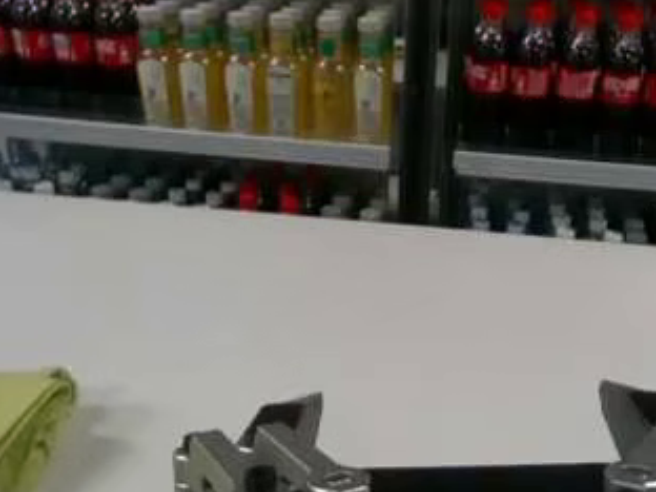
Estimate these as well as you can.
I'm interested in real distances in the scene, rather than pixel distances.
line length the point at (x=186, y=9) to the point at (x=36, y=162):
0.505 m
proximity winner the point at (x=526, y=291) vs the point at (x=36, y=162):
the point at (x=526, y=291)
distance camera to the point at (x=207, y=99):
1.199 m
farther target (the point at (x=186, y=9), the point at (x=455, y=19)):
the point at (x=186, y=9)
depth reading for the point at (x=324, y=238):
0.628 m
